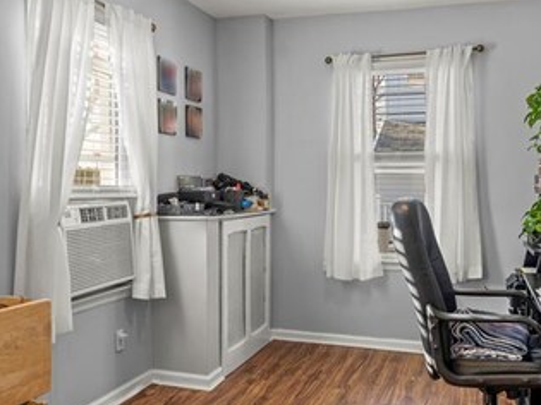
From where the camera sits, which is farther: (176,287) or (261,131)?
(261,131)

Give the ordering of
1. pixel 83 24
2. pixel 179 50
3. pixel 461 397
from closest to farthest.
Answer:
pixel 83 24, pixel 461 397, pixel 179 50

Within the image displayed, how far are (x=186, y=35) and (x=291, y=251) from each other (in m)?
1.79

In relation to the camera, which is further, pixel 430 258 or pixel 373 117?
pixel 373 117

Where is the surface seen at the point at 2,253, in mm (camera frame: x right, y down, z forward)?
(-1128, 211, 2471)

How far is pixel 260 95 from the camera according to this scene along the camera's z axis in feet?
14.6

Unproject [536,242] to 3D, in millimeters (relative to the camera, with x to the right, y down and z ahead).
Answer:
(1603, 240, 3531)

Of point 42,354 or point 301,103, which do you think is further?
point 301,103

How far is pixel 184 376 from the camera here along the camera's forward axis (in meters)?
3.55

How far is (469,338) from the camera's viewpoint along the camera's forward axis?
2.43 metres

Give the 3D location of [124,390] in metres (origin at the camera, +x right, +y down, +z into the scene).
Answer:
(-0.82, 1.05, 3.32)

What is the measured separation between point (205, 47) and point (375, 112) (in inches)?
53.4

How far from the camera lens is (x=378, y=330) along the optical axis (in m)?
4.35

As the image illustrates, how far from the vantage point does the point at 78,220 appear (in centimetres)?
289

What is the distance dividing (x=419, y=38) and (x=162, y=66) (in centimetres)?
186

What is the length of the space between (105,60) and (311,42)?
6.09 ft

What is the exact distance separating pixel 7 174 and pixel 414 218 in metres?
1.70

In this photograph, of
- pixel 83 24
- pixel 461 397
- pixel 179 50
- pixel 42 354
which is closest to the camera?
pixel 42 354

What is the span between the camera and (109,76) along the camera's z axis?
10.3 ft

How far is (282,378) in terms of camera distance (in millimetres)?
3687

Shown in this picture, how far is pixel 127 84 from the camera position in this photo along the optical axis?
3.19 meters

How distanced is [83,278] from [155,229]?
0.59 metres

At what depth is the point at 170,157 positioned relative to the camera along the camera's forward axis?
12.6 feet
